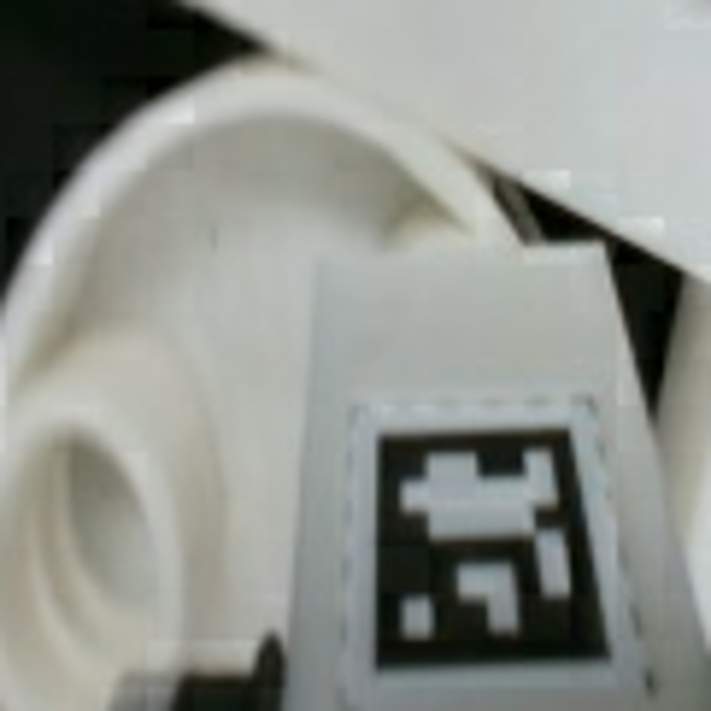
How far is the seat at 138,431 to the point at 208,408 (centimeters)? Roughly 1.6cm
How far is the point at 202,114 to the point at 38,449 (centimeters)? Roughly 4.3cm
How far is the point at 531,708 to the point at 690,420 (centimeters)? Roughly 7.4cm
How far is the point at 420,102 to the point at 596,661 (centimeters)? Roughly 6.2cm
